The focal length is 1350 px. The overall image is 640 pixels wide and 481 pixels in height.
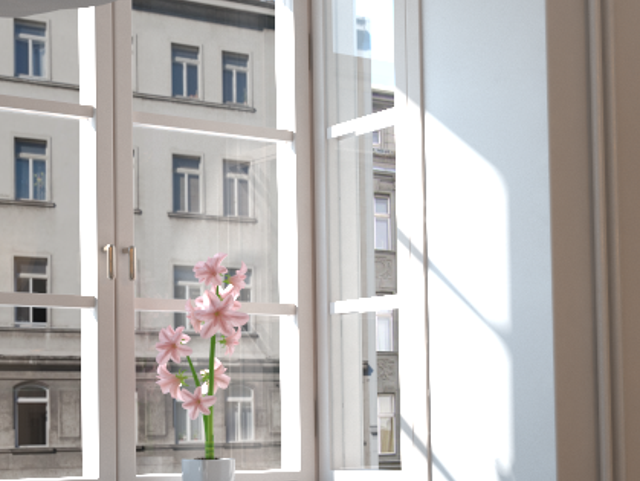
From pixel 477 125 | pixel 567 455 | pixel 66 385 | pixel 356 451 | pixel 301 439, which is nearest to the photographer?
pixel 567 455

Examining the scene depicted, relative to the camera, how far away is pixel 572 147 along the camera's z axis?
11.5 ft

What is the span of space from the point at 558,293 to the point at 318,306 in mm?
931

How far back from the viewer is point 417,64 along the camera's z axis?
151 inches

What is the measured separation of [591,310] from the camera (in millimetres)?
3477

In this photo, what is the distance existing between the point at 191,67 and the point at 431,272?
51.2 m

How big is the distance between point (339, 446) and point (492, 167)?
45.3ft

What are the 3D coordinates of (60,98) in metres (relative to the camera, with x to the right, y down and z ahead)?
(-10.28, -5.63, 53.35)

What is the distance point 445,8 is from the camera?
149 inches

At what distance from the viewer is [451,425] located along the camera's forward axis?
144 inches

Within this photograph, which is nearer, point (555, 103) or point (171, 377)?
point (555, 103)

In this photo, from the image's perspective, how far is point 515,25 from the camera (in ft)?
11.7

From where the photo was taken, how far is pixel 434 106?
3.79m

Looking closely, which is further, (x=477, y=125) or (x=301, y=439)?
(x=301, y=439)

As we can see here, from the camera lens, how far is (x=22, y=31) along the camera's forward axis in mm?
53341

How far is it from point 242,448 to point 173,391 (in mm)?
49089

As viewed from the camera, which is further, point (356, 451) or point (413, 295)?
point (356, 451)

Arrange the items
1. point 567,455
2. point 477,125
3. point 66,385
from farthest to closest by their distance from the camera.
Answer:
point 66,385
point 477,125
point 567,455

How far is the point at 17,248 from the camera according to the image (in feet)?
172

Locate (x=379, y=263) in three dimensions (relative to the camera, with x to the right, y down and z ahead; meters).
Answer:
(2.46, 0.99, 57.44)

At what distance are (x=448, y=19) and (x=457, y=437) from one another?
1.13m

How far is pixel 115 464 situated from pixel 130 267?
0.55 meters

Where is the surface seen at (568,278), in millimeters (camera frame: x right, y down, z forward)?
(612, 98, 3439)
